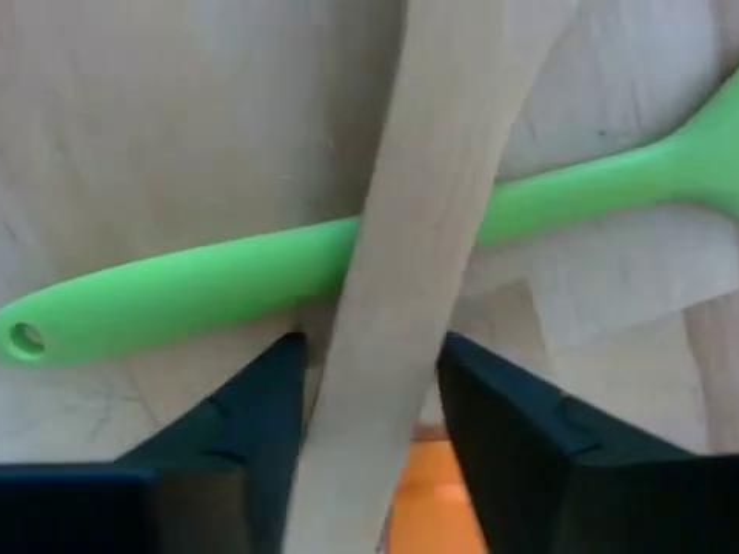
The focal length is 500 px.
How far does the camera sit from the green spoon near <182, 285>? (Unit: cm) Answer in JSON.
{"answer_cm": 8.3}
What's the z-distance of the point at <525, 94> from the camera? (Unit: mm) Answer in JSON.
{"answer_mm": 79}
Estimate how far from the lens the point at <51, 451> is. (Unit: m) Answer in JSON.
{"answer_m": 0.099}
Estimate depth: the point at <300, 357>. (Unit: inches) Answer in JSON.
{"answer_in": 3.6}
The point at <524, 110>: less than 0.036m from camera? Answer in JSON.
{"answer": false}
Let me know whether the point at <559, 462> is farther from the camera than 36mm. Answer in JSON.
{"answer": true}
